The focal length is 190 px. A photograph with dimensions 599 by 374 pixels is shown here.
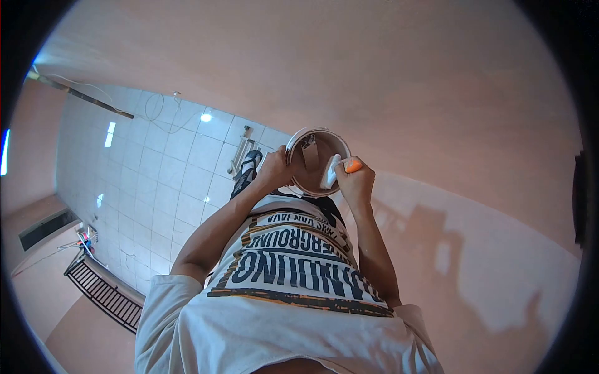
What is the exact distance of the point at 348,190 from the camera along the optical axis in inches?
15.74

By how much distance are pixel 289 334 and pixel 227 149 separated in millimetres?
2323

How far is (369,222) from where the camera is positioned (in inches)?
15.43

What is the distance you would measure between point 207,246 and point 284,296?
0.727ft

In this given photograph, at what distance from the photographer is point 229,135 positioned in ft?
7.187

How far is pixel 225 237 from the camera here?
15.19 inches

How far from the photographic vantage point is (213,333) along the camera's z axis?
5.87 inches

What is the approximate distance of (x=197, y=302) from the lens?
0.188 meters

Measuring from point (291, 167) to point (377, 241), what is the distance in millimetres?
267

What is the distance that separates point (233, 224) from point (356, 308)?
29.1 cm

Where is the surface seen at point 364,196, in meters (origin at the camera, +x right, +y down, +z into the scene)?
(0.148, -0.005, 0.391)

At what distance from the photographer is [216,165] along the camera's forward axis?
2.258 metres

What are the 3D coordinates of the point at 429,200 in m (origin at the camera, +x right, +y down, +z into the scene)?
(0.847, 0.014, 0.997)

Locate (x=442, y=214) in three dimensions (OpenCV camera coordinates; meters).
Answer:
(0.866, 0.092, 0.883)

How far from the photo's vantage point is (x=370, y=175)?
39.8 centimetres

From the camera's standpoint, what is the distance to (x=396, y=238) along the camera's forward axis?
1.236 meters
